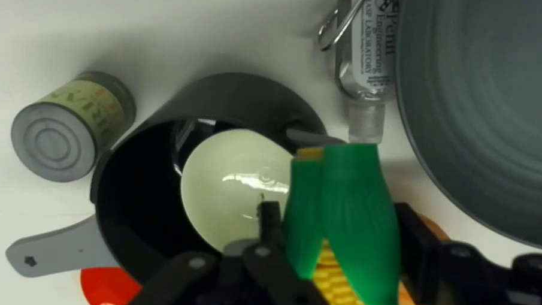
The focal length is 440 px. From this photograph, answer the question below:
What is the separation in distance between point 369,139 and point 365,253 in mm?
125

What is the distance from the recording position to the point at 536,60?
0.825 ft

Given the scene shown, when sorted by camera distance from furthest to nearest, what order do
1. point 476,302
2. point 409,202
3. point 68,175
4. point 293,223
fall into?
1. point 409,202
2. point 68,175
3. point 293,223
4. point 476,302

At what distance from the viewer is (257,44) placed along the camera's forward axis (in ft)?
0.832

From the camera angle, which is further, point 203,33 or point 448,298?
point 203,33

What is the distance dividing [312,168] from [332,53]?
0.116 metres

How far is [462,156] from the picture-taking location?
266 millimetres

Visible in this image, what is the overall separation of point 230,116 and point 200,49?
0.295 ft

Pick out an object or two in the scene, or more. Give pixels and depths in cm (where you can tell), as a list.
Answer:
- clear bottle [366,33]
- toy corn cob [360,214]: 14.6 cm
- small can [72,127]: 21.2 cm

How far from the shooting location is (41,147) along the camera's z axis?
217 millimetres

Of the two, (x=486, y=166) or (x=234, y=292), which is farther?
(x=486, y=166)

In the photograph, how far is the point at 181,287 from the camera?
105 millimetres

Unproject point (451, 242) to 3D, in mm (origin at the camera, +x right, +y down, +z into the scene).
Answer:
(53, 27, 131)

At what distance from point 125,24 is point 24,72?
7.4cm

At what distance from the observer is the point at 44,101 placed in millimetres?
209

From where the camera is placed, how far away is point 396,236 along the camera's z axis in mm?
150

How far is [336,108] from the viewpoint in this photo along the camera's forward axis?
0.268 meters

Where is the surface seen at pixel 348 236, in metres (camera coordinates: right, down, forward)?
(0.025, 0.028, 0.144)
